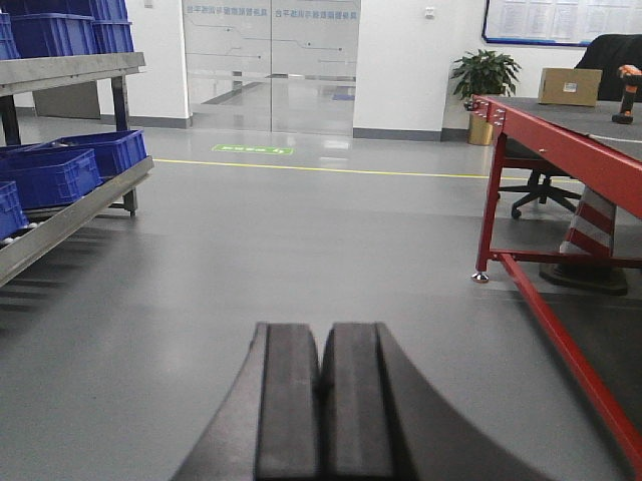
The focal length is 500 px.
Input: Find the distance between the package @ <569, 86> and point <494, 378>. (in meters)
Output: That's roughly 1.35 meters.
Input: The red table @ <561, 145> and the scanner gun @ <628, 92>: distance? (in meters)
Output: Best guess: 0.37 meters.
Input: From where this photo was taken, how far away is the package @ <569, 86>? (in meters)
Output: Maybe 2.18 meters.
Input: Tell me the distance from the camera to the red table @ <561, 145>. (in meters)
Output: Estimated at 1.49 meters.
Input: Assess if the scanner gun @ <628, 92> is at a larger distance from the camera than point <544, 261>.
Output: No.
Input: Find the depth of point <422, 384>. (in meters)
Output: I'd estimate 0.09 meters.
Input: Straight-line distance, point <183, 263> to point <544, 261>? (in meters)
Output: My estimate is 1.64 meters.
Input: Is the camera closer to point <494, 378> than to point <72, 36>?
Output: Yes.
